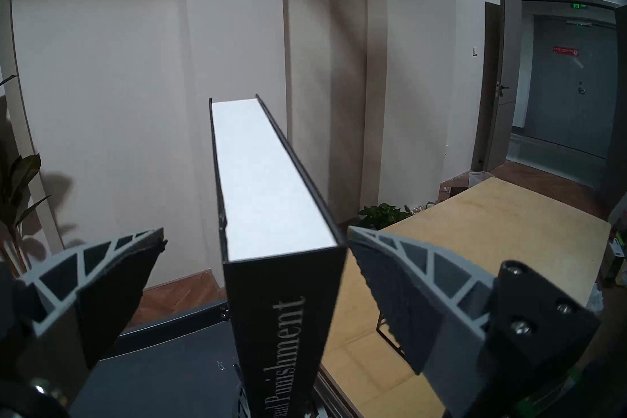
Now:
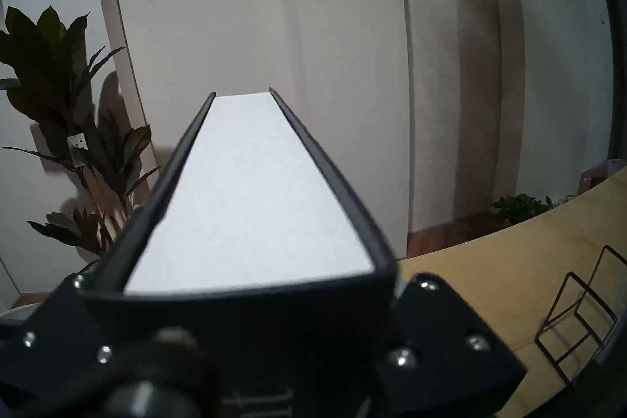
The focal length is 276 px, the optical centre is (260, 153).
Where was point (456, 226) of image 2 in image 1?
hidden
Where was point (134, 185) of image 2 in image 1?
[23, 215]
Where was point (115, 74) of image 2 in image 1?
[3, 101]
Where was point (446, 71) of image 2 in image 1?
[319, 104]
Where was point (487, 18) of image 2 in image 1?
[356, 58]
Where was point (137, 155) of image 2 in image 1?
[25, 184]
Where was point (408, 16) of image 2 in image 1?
[288, 56]
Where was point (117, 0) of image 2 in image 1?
[10, 20]
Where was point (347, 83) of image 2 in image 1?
hidden
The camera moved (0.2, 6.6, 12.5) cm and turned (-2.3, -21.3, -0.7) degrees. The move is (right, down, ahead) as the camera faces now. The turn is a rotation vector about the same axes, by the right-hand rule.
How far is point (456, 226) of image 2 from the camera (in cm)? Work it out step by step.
In image 1: hidden, so can't triangulate
Depth by eye ≈ 167.1 cm
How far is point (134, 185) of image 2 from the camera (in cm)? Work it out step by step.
In image 1: (23, 215)
Lens distortion: too large to triangulate
Depth by eye ≈ 122.4 cm
